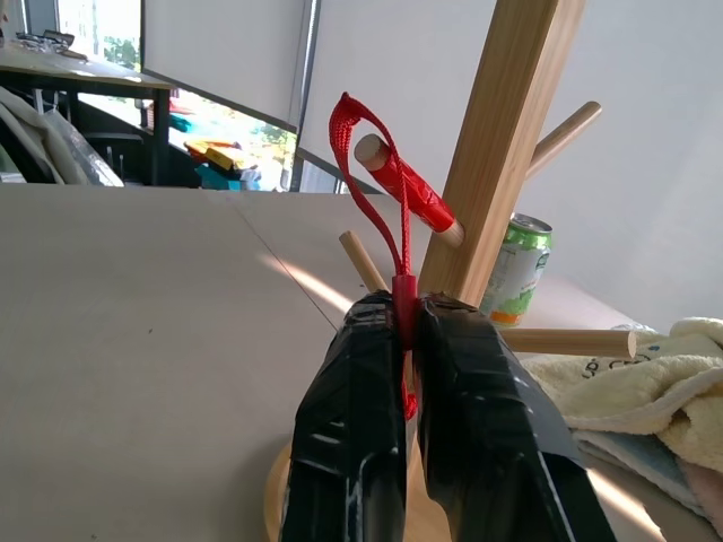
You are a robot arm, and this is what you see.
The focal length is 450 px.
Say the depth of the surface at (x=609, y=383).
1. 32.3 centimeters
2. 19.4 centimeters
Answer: 1
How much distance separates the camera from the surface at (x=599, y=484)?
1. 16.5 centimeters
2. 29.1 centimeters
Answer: 2
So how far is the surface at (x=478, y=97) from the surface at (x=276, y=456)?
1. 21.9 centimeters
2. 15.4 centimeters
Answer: 1
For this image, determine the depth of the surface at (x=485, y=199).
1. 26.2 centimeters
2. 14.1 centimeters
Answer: 2
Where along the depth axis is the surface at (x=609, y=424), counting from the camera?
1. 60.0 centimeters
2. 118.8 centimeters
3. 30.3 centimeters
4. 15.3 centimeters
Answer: 3
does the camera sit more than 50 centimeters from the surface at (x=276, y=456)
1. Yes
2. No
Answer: 2
